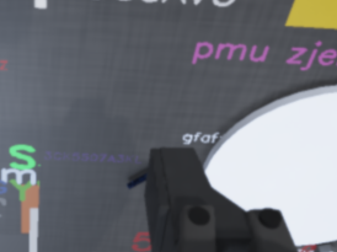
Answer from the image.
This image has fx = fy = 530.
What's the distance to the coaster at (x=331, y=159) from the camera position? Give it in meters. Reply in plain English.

Measured from the camera, the coaster at (x=331, y=159) is 0.245 m away.

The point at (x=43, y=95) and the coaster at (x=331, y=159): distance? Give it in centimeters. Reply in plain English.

The point at (x=43, y=95) and the coaster at (x=331, y=159) are 12.8 cm apart.

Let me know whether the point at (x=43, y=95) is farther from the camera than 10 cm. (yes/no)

Yes

